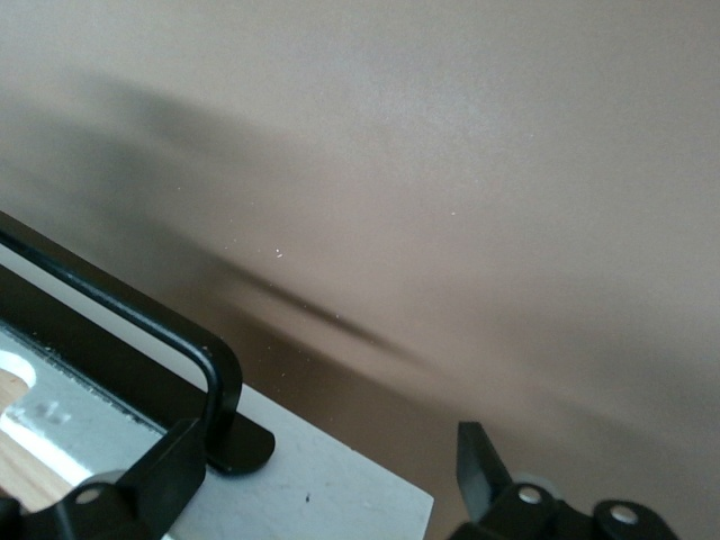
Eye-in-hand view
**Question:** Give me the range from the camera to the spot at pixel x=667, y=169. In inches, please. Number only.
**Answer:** 9.0

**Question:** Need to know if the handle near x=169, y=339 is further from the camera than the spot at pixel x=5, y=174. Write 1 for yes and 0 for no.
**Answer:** 0

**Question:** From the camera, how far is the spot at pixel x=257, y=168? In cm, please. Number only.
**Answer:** 30.8

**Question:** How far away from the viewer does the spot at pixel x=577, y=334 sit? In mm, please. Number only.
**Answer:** 253

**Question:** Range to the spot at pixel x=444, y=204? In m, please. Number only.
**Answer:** 0.268

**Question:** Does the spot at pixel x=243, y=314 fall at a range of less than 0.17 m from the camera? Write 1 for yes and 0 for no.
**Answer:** 0

